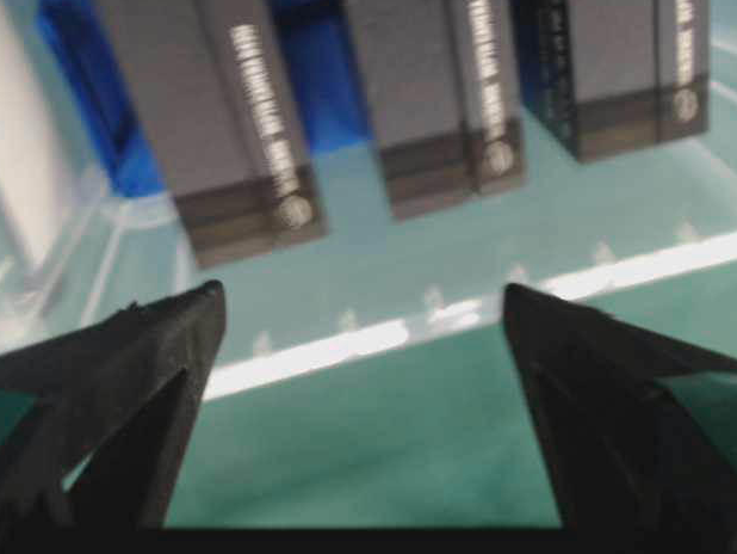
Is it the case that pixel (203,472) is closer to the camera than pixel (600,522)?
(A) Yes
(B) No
(B)
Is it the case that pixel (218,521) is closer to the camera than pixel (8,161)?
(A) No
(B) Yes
(A)
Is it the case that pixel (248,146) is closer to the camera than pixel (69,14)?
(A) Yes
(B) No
(A)
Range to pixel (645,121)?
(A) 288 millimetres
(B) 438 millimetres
(A)
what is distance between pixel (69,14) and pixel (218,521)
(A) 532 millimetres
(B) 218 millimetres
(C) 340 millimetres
(C)
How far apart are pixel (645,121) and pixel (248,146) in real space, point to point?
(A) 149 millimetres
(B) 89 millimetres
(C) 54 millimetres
(A)
